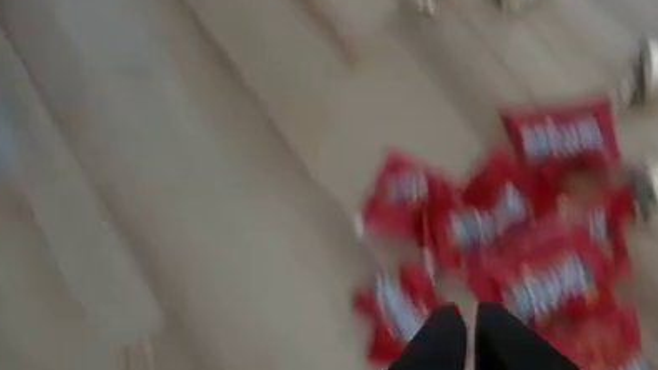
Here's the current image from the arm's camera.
**Question:** which of pixel (92,249) and pixel (635,267) does the camera see from farther away
**Answer:** Pixel (92,249) lies farther out.

**Question:** how far away is pixel (650,129) from the camera in this shot
**Answer:** 0.356 m, roughly.

**Question:** What's the depth of pixel (327,212) in this frame?
**Answer:** 0.385 m from the camera.

**Question:** For this image, determine the depth of pixel (250,190).
**Answer:** That's 0.404 m.

**Question:** Distance of pixel (317,330) from camera < 0.8 m? Reply YES or NO.
**Answer:** YES

**Question:** Is the camera more than 0.76 m away from pixel (390,332)? Reply YES or NO.
**Answer:** NO

